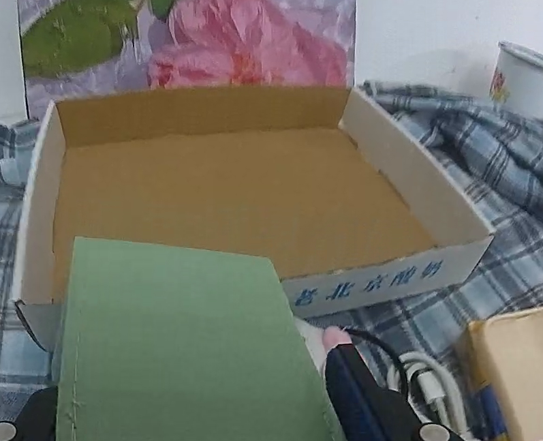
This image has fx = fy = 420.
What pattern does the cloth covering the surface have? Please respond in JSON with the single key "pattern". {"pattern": "plaid"}
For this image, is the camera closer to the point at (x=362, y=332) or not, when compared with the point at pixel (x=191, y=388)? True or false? False.
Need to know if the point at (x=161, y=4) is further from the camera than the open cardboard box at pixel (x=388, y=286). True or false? True.
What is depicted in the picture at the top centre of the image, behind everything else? A pink flower
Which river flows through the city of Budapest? The Danube
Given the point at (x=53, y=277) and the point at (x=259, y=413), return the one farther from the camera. The point at (x=53, y=277).
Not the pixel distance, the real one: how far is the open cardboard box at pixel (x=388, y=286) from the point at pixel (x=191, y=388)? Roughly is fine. 13 cm.
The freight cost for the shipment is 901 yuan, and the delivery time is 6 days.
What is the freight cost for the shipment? The freight cost for the shipment is 901 yuan.
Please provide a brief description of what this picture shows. A gripper is at a green, flat-sided object in front of an open, shallow cardboard box, which rests on a blue plaid cloth with a white cable nearby.
